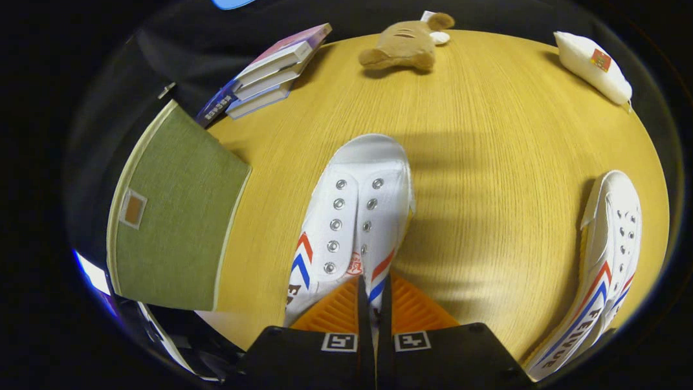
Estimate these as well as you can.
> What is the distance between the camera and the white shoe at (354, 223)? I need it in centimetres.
roughly 14.8 centimetres
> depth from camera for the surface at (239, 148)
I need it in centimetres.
roughly 36.2 centimetres
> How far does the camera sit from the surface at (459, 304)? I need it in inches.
roughly 5.0 inches
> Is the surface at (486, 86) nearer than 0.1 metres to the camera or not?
no
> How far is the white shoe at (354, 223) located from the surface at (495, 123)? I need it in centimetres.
roughly 20.3 centimetres
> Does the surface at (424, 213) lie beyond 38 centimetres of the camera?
no
